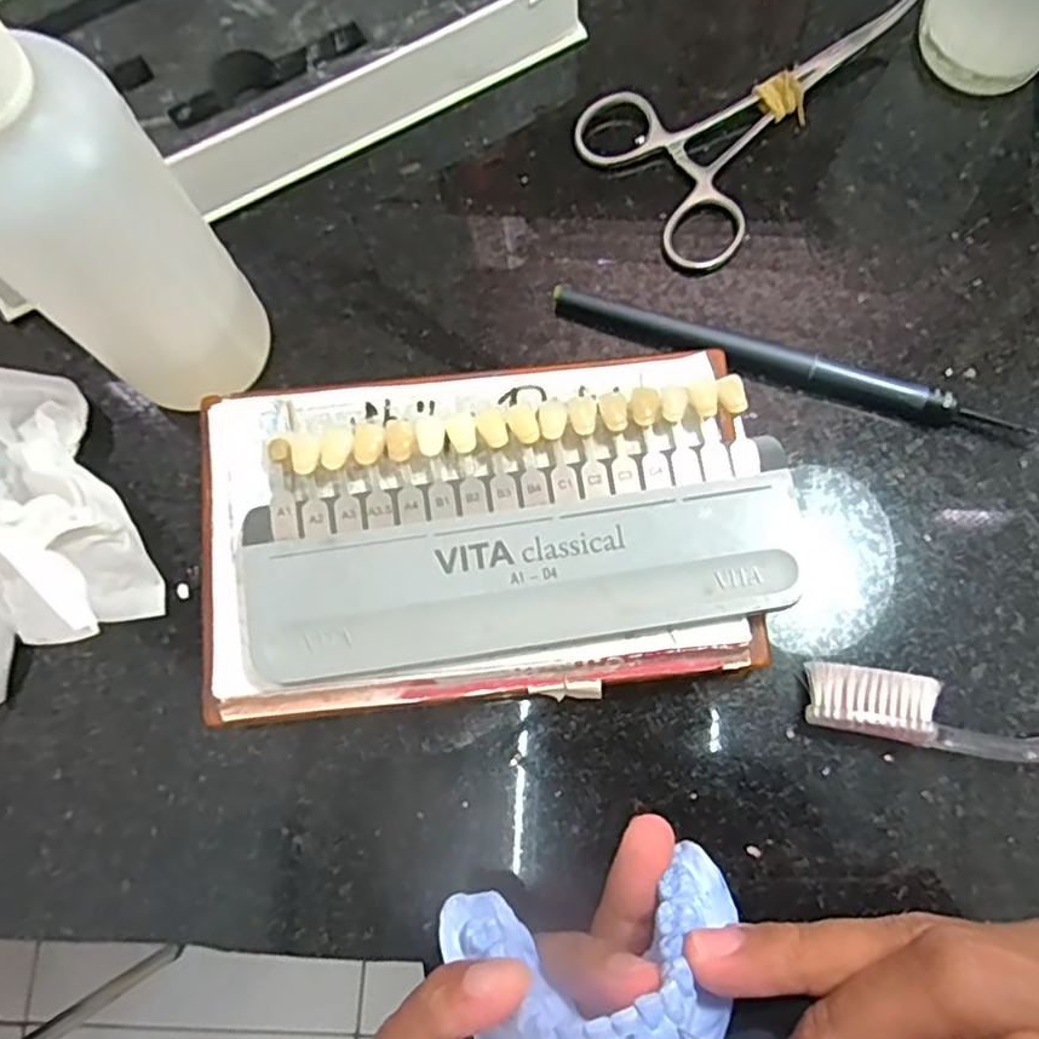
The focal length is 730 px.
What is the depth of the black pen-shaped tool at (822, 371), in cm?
23.1
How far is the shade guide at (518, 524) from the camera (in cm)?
20.0
